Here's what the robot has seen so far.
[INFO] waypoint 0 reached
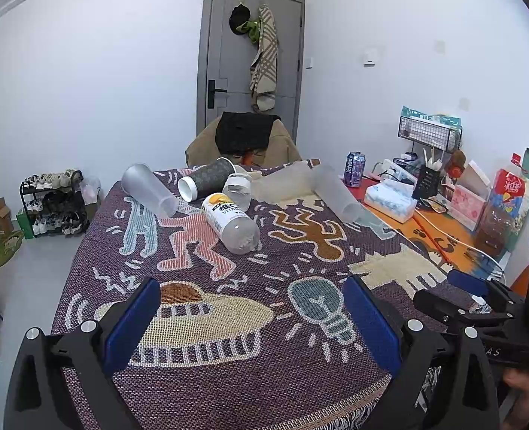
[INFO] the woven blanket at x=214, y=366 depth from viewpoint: 20.6 centimetres.
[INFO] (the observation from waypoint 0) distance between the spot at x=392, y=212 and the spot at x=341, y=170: 104.6 centimetres.
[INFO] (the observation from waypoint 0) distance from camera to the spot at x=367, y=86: 114.6 centimetres.
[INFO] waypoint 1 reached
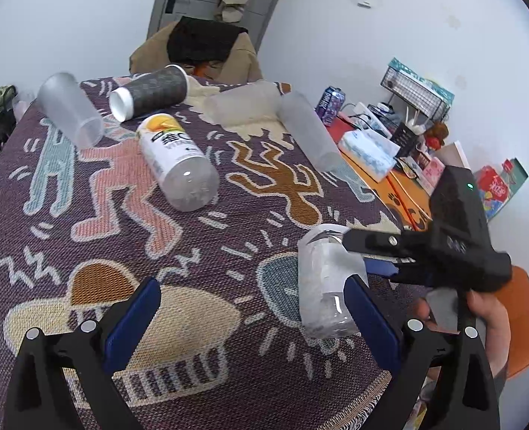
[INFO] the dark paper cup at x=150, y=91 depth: 31.6 centimetres.
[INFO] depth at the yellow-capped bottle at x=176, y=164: 21.8 centimetres.
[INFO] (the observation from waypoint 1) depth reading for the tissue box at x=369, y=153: 49.2 centimetres.
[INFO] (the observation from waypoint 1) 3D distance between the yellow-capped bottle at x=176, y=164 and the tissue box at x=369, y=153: 44.6 centimetres.
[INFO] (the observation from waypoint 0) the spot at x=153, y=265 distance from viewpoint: 33.5 centimetres.
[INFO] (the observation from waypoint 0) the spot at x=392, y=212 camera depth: 56.0 centimetres.
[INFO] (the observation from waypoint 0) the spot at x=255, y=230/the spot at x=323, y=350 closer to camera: The spot at x=323, y=350.
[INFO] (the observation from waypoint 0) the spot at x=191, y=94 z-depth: 157.5 centimetres.
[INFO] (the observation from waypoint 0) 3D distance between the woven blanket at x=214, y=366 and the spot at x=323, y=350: 12.8 centimetres.
